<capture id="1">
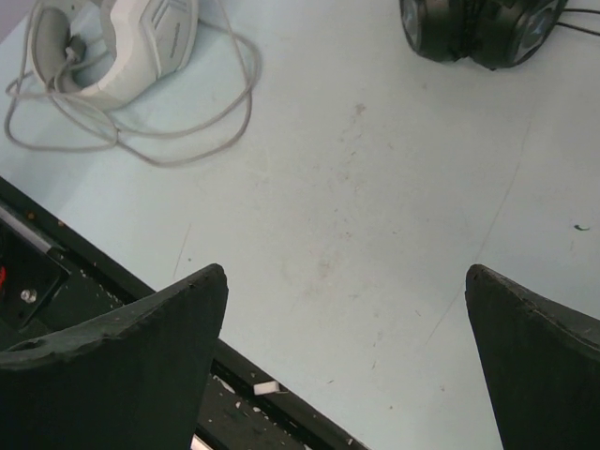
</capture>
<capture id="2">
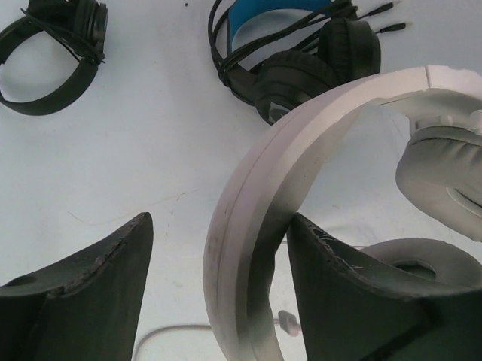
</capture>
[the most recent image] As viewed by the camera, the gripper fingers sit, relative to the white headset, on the left.
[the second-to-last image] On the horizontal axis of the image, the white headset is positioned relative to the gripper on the left.
